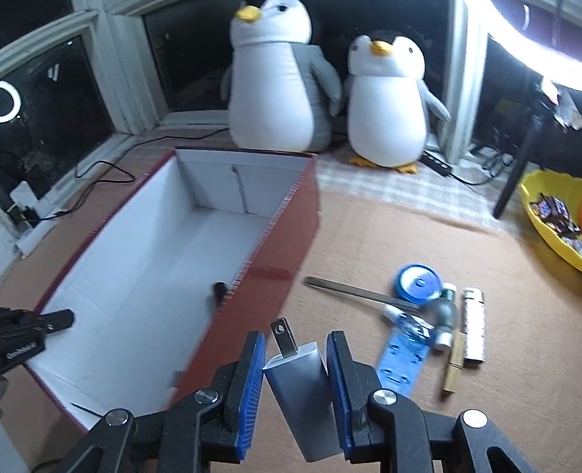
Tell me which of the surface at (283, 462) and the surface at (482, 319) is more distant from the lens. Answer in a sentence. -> It would be the surface at (482, 319).
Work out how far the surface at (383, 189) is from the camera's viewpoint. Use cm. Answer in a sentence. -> It's roughly 41.0 centimetres from the lens.
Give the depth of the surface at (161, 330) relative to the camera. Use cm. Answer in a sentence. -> It's roughly 28.6 centimetres from the lens.
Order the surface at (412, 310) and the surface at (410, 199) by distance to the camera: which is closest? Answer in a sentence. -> The surface at (412, 310) sits closer.
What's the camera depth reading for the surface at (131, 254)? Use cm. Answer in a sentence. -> The depth is 31.6 centimetres.
